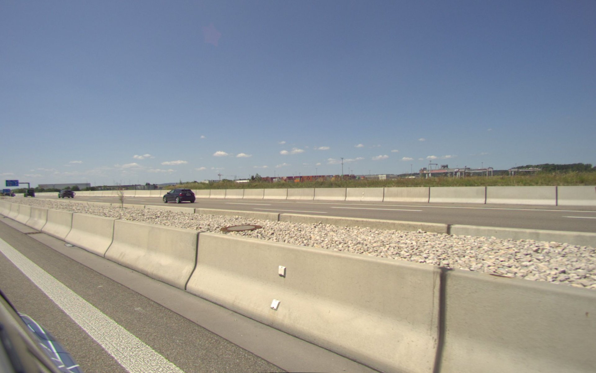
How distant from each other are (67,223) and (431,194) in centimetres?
2109

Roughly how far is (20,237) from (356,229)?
11.1 metres

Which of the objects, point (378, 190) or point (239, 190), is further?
point (239, 190)

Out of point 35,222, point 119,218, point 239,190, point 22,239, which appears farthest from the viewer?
point 239,190

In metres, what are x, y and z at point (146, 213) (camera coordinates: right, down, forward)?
(-4.47, 0.83, 9.44)

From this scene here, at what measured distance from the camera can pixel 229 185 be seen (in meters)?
44.3

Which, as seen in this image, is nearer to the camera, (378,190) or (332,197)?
(378,190)

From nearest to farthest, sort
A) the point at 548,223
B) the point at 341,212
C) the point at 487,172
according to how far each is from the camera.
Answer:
1. the point at 548,223
2. the point at 341,212
3. the point at 487,172

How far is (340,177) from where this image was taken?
32391 millimetres

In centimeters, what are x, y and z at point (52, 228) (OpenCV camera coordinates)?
(-814, 143, 1048)

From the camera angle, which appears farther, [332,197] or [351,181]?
[351,181]

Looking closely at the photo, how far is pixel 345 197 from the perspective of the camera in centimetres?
2700

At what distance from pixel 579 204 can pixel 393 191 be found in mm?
10643

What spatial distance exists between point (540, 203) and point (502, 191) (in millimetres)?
2023

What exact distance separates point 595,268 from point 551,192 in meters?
19.7

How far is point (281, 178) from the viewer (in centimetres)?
3789

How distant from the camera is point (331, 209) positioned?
765 inches

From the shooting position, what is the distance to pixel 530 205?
59.1ft

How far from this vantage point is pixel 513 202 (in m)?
18.9

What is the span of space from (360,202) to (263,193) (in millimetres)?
12399

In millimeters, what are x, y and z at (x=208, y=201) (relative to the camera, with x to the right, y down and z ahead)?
(-7969, 1441, 28955)

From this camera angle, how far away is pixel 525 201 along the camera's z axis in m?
18.5

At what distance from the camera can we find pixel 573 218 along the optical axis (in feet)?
40.2
